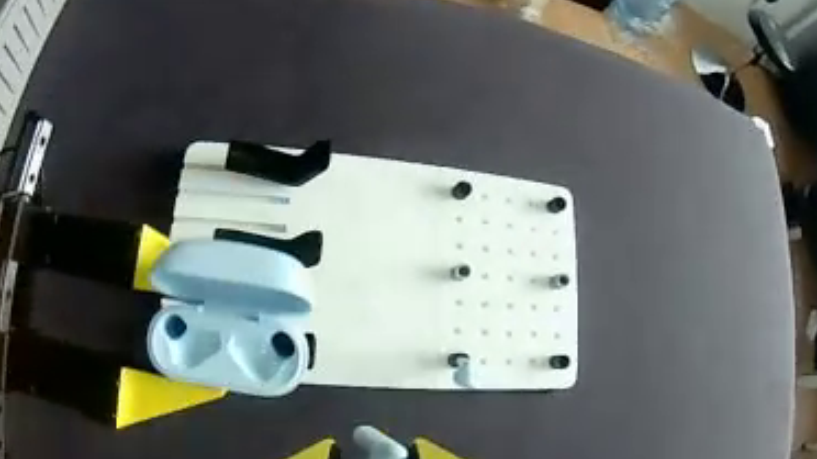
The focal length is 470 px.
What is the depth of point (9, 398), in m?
0.246
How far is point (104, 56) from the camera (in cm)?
30.6
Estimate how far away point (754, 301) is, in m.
0.398
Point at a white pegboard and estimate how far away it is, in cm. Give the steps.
Location: (394, 310)
Edges: (366, 386), (387, 161)
Size in pixels = √((387 - 366)² + (386 - 161)²) = 226 px
Actual size ≈ 15.8 cm
Depth = focal length · actual size / size in pixels = 470 · 15.8 / 226 = 32.9 cm
